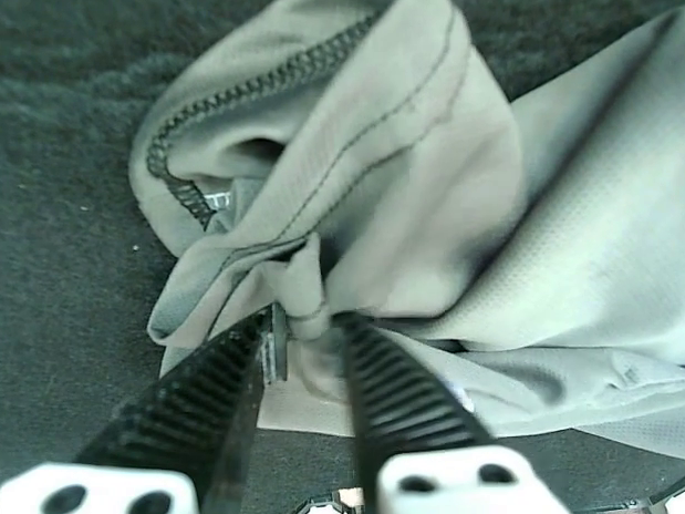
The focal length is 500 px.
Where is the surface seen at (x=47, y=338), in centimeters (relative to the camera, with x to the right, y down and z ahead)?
(-9.7, 2.7, 16.3)

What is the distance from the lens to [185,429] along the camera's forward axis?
0.291 feet

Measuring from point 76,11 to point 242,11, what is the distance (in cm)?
3.6

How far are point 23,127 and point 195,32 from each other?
1.97 inches

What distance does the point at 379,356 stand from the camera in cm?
11.1

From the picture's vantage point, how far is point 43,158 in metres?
0.13

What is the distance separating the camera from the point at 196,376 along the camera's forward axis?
0.10 metres

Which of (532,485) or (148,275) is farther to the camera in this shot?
(148,275)

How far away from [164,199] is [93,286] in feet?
0.14

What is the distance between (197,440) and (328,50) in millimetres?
86

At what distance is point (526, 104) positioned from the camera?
138mm

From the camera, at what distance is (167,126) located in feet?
0.40

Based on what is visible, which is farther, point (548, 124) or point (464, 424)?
point (548, 124)

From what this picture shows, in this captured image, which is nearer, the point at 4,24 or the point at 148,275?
the point at 4,24

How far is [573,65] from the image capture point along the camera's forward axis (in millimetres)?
133

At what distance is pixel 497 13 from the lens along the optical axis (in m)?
0.12

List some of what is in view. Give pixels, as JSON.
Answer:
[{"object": "grey shirt", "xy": [427, 180]}]

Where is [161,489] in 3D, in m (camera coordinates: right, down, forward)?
(-0.026, 0.033, 0.072)
